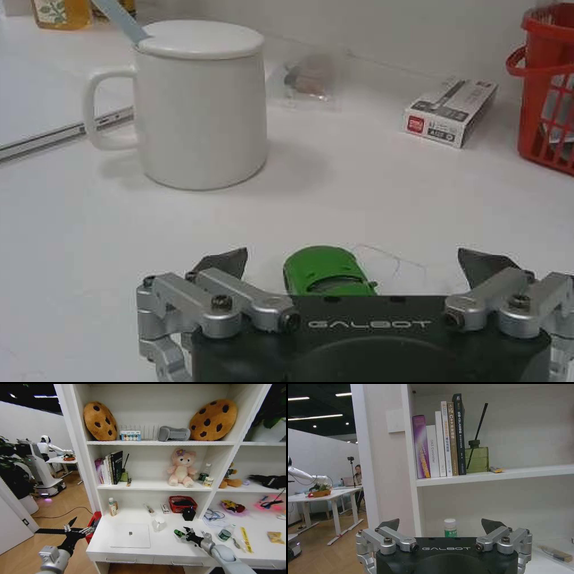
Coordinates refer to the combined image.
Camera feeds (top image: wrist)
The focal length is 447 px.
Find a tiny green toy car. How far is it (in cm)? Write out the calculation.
Position in the image: (327, 271)
Endpoints: (283, 271), (363, 271)
Size in pixels = 363 - 283 = 80 px
True size ~ 3.9 cm
Depth = focal length * true size / size in pixels = 447 * 3.9 / 80 = 21.8 cm
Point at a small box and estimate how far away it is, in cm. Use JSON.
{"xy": [450, 111], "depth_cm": 41.1}
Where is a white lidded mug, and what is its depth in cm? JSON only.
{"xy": [200, 101], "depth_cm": 27.2}
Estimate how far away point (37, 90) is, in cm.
40.8
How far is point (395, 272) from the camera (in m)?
0.246
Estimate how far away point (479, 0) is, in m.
0.511
